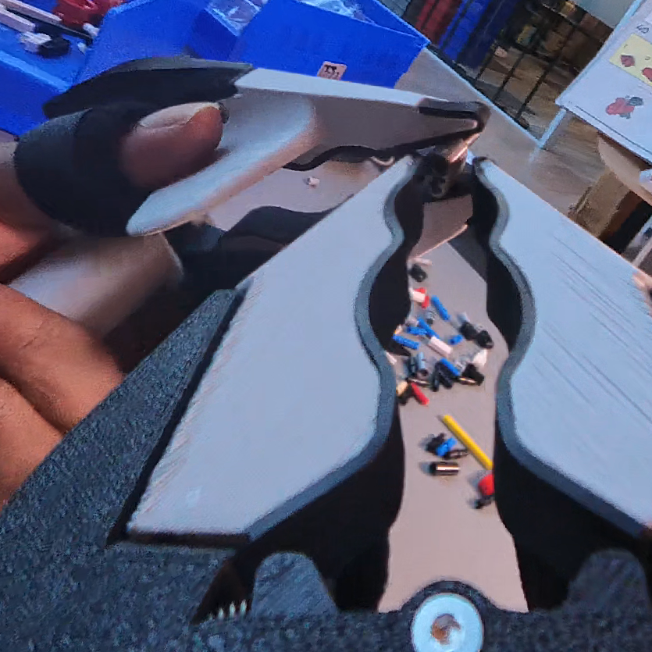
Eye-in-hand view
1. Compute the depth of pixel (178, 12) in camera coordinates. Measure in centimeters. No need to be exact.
I'd estimate 49 cm.
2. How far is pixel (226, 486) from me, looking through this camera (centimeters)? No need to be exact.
Depth: 7 cm.
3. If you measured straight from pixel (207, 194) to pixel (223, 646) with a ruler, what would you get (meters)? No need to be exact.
Estimated: 0.10 m.
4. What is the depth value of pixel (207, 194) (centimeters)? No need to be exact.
Estimated at 14 cm.
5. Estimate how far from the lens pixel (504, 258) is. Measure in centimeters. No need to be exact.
Approximately 10 cm.
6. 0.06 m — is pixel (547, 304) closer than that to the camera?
nope
